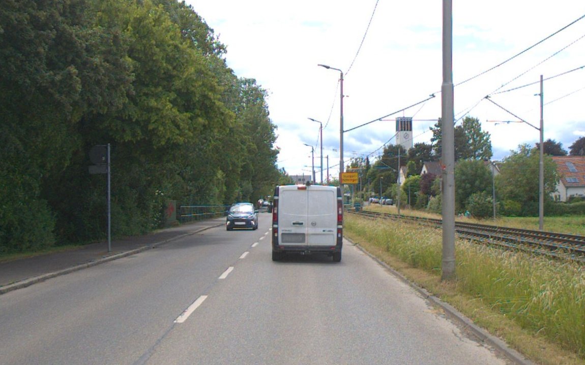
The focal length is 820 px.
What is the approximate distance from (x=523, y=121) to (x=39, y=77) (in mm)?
33068

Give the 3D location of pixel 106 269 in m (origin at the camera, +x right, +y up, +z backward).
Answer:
(-4.57, -2.04, -20.22)

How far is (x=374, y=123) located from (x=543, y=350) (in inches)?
1529

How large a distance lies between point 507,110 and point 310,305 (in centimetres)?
3696

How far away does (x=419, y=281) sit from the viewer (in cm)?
1553

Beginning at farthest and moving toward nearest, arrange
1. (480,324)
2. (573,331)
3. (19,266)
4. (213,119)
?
(213,119)
(19,266)
(480,324)
(573,331)

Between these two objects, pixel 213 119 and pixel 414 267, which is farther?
pixel 213 119

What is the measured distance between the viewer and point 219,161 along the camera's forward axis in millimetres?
61277

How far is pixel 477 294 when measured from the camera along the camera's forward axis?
1291cm

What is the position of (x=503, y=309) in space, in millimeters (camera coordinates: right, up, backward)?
(2894, -1662, -11123)

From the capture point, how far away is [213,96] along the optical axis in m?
33.6

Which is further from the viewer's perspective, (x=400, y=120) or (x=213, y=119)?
(x=400, y=120)

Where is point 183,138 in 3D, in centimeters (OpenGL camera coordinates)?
(-414, 161, -3150)

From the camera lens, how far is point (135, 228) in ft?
125

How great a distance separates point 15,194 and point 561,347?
1979cm

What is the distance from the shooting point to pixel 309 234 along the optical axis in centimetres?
2044

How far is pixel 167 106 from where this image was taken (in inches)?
1205

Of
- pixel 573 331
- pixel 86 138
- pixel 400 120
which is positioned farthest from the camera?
pixel 400 120

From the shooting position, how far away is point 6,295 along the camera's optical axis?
14.7 meters

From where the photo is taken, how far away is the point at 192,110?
33.5 metres

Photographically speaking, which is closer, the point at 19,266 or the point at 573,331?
the point at 573,331

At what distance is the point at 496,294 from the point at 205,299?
4565mm

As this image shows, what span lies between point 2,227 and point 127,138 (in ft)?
19.8
